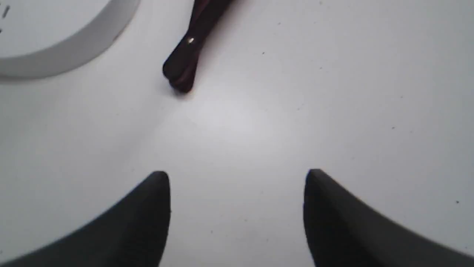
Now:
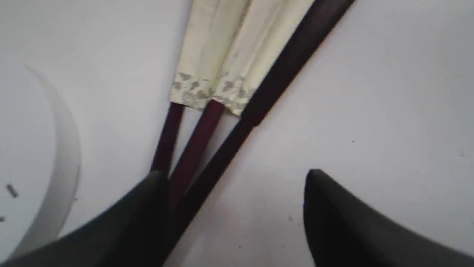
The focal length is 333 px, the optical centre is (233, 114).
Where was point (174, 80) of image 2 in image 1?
out of view
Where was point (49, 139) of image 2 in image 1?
out of view
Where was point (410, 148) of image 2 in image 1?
out of view
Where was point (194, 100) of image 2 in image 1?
out of view
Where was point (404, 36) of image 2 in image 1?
out of view
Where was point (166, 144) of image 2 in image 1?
out of view
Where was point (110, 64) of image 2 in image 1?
out of view
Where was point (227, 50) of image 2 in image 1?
out of view
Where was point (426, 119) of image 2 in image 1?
out of view
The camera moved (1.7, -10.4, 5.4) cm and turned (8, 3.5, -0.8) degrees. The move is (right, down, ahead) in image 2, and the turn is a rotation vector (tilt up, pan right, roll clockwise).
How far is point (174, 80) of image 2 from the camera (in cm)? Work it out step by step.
Same point in image 1: out of view, so can't triangulate
Depth by eye: about 22.3 cm
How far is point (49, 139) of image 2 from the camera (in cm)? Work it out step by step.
Same point in image 1: out of view, so can't triangulate
Depth by eye: about 17.5 cm
